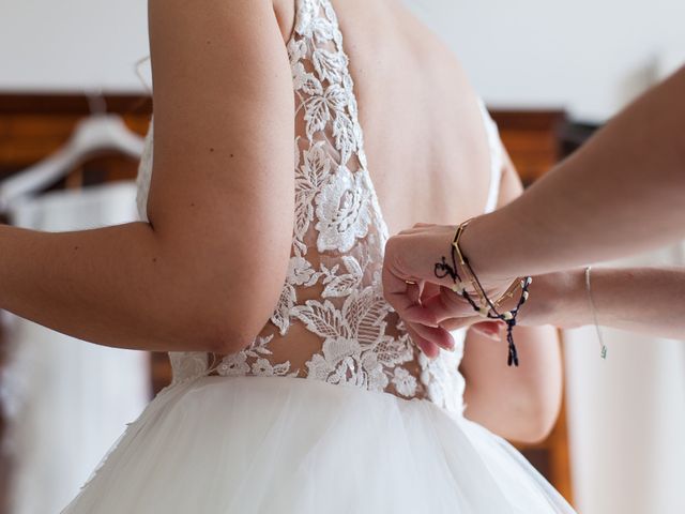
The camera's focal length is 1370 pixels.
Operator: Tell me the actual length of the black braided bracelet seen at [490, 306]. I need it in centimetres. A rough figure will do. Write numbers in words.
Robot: Eleven centimetres.
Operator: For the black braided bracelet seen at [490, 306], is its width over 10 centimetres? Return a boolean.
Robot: False
